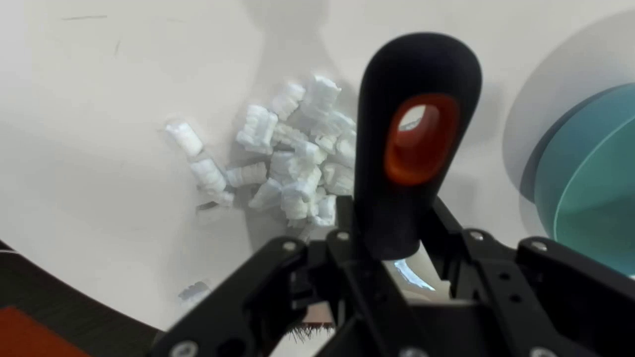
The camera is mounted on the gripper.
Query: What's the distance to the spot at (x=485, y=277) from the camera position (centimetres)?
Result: about 9.6 centimetres
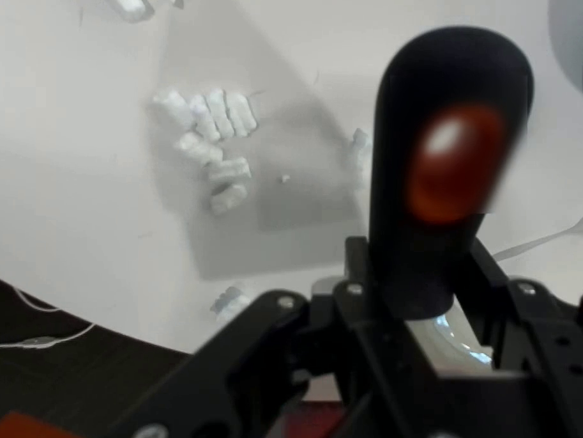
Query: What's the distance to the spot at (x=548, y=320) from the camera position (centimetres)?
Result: about 10.2 centimetres
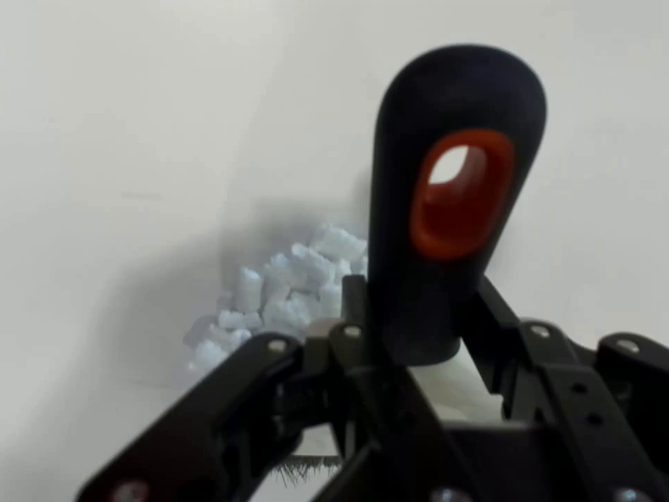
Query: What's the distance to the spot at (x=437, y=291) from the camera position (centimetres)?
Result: about 14.2 centimetres
